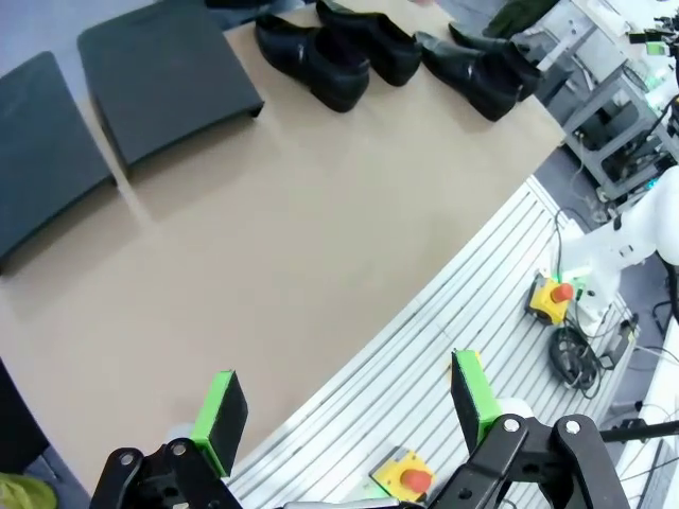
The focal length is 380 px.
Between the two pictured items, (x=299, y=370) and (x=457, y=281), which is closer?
(x=299, y=370)

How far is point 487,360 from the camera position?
2.369 feet

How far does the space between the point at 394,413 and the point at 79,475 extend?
1.663 feet

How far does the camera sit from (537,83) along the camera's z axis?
777 millimetres

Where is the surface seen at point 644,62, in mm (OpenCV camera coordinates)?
(2027, -1338, 1751)

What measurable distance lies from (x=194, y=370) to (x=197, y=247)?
161 millimetres

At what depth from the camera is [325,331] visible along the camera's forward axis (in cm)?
50.3

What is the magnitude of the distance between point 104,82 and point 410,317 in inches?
25.20

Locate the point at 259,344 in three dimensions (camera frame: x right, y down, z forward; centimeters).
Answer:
(-10.5, 10.5, 47.2)

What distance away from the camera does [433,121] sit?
0.697m

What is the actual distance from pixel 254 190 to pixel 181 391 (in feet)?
0.962

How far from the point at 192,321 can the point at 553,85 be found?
2.633 m

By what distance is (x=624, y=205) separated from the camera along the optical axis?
225.0cm

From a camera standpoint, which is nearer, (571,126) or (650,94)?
(650,94)

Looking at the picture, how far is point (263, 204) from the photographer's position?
53.7cm

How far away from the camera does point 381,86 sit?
0.689 metres

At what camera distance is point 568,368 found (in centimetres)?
74.0

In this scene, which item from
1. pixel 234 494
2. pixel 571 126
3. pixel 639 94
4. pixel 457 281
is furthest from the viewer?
pixel 571 126

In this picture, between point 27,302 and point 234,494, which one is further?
point 234,494

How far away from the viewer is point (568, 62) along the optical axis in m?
2.108

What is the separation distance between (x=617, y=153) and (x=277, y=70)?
8.307 feet

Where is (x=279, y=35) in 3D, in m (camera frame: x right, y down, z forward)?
(-0.112, -0.399, 0.597)

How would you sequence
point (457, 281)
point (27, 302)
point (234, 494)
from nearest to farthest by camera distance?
point (27, 302) < point (234, 494) < point (457, 281)
